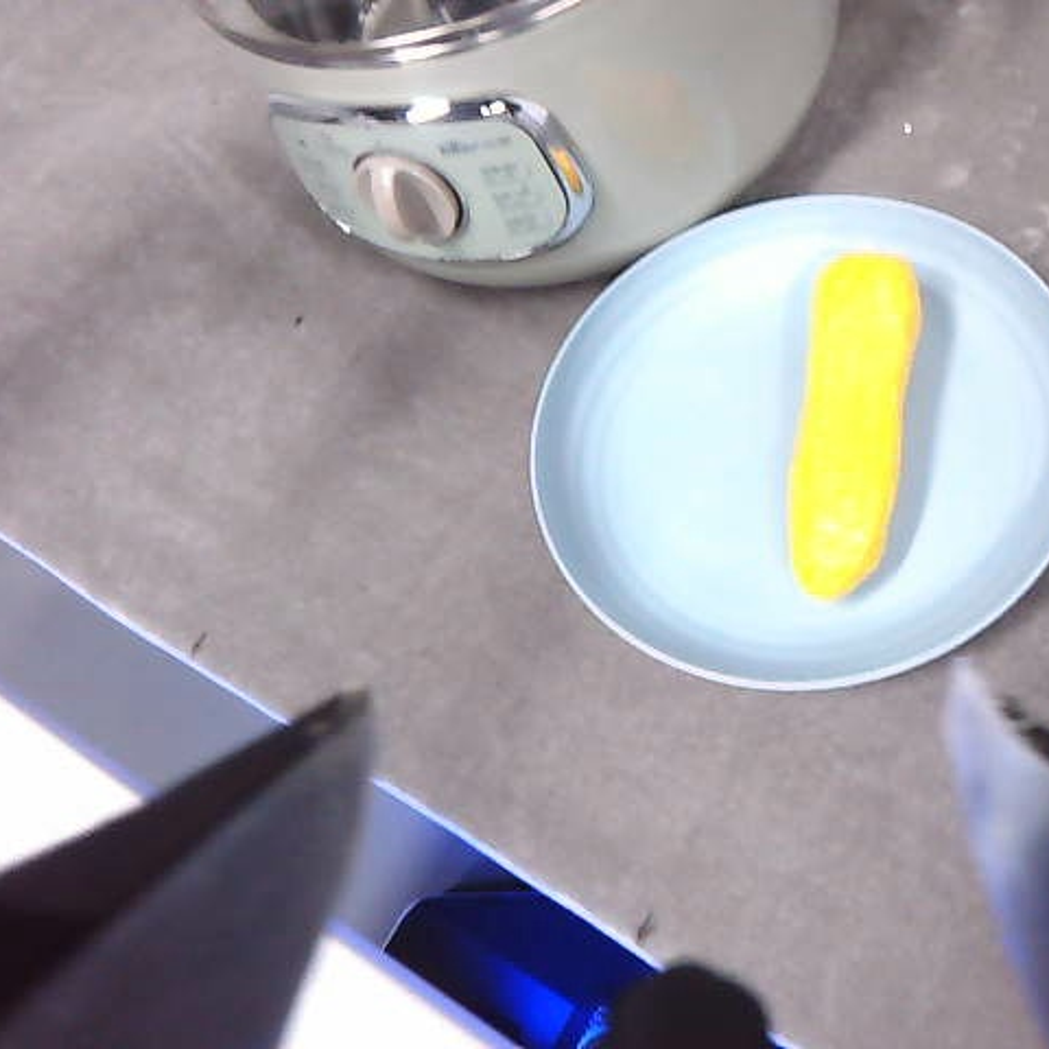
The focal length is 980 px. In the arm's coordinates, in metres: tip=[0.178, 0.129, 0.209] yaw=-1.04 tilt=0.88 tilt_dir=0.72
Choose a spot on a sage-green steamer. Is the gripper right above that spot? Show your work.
Sage-green steamer: at (676, 112)
Going straight down, the gripper lands at: (801, 901)
Error right in the image ≈ -0.024 m
Error up in the image ≈ 0.255 m
Image right, in the arm's axes = (cos(yaw), sin(yaw)) = (cos(-1.04), sin(-1.04)) = (0.506, -0.862)
Image up, in the arm's axes = (-sin(yaw), cos(yaw)) = (0.862, 0.506)
Move = error right × image right + error up × image up = -0.024 × (0.506, -0.862) + 0.255 × (0.862, 0.506) = (0.208, 0.150) m
Goal = tip + move = (0.178, 0.129) + (0.208, 0.150) = (0.386, 0.279) m
Length of the move = √(0.208² + 0.150²) = 0.256 m
Lined up (within 0.02 m)? 0.256 ≥ 0.02, so no
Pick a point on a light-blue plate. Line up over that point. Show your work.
Light-blue plate: at (654, 484)
Going straight down, the gripper lands at: (801, 901)
Error right in the image ≈ -0.048 m
Error up in the image ≈ 0.150 m
Image right, in the arm's axes = (cos(yaw), sin(yaw)) = (cos(-1.04), sin(-1.04)) = (0.506, -0.862)
Image up, in the arm's axes = (-sin(yaw), cos(yaw)) = (0.862, 0.506)
Move = error right × image right + error up × image up = -0.048 × (0.506, -0.862) + 0.150 × (0.862, 0.506) = (0.105, 0.117) m
Goal = tip + move = (0.178, 0.129) + (0.105, 0.117) = (0.283, 0.246) m
Length of the move = √(0.105² + 0.117²) = 0.157 m
Lined up before moving (within 0.02 m)? 0.157 ≥ 0.02, so no
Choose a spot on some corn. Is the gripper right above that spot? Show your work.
Corn: at (853, 420)
Going straight down, the gripper lands at: (801, 901)
Error right in the image ≈ 0.028 m
Error up in the image ≈ 0.147 m
Image right, in the arm's axes = (cos(yaw), sin(yaw)) = (cos(-1.04), sin(-1.04)) = (0.506, -0.862)
Image up, in the arm's axes = (-sin(yaw), cos(yaw)) = (0.862, 0.506)
Move = error right × image right + error up × image up = 0.028 × (0.506, -0.862) + 0.147 × (0.862, 0.506) = (0.141, 0.050) m
Goal = tip + move = (0.178, 0.129) + (0.141, 0.050) = (0.319, 0.179) m
Length of the move = √(0.141² + 0.050²) = 0.150 m
Lined up (within 0.02 m)? 0.150 ≥ 0.02, so no
